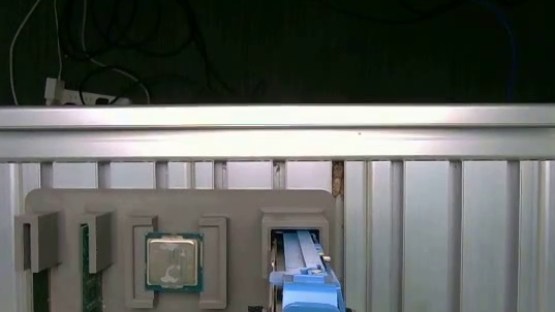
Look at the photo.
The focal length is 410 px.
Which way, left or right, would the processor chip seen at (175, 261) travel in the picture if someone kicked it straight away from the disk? left
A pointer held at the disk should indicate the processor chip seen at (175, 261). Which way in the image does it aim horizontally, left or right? left
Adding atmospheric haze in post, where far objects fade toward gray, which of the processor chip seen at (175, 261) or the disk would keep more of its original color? the disk
